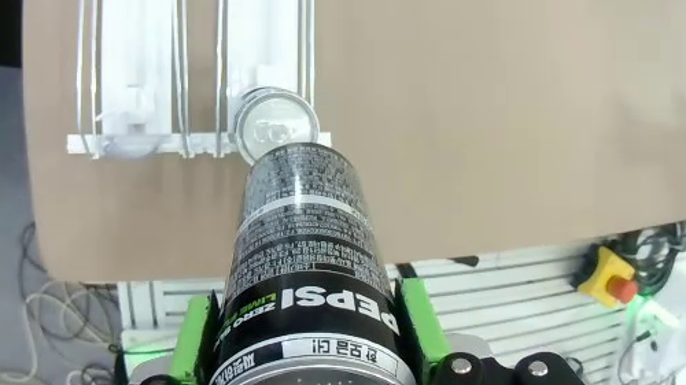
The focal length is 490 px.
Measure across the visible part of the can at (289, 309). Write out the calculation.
Real span ≈ 4.7 cm
Opposite edges: (224, 309), (394, 309)
Span in the image = 394 - 224 = 170 px
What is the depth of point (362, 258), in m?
0.14
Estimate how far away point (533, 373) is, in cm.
9.9
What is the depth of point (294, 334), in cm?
11.0
